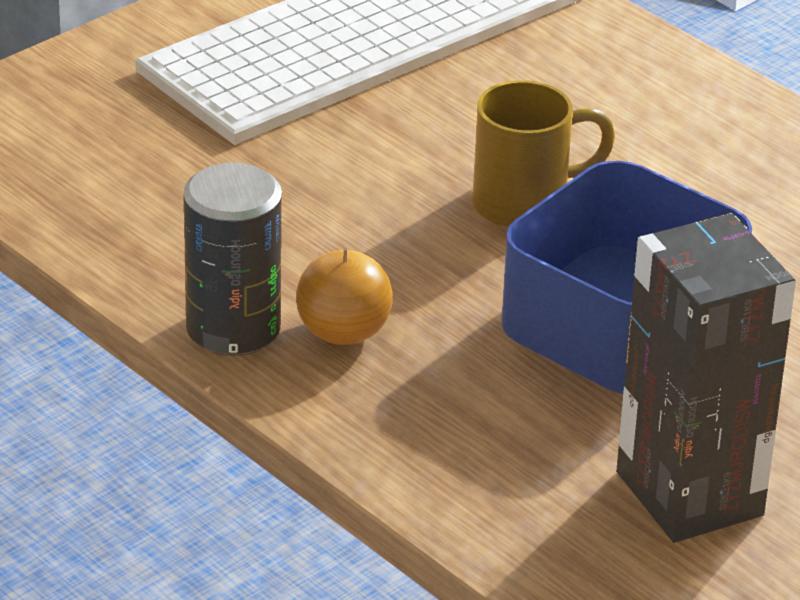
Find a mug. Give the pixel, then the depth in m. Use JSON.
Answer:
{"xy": [527, 147], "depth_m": 2.147}

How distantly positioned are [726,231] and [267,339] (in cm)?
36.2

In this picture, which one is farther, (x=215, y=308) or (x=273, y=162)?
(x=273, y=162)

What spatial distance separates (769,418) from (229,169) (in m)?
0.41

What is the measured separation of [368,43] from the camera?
7.728 feet

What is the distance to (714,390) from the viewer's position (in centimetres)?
184.9

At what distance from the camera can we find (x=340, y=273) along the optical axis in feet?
6.69

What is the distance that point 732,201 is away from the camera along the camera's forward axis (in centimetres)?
222.5

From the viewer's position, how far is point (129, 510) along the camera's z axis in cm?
327.9

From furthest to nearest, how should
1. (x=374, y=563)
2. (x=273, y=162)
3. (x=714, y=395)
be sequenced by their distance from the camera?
(x=374, y=563) > (x=273, y=162) > (x=714, y=395)

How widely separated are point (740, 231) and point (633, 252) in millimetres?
305

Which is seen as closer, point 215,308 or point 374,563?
point 215,308

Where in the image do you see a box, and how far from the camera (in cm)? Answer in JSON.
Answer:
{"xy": [703, 375], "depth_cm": 183.7}

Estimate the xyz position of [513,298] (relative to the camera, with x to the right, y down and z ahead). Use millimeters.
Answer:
(79, -1, 2063)

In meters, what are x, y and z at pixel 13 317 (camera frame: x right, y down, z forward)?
(-0.461, 0.021, 3.551)

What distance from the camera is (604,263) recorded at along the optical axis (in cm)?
215.3

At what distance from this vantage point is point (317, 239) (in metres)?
2.17

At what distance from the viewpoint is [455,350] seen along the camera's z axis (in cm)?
207.1

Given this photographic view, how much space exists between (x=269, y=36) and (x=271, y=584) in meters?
0.98
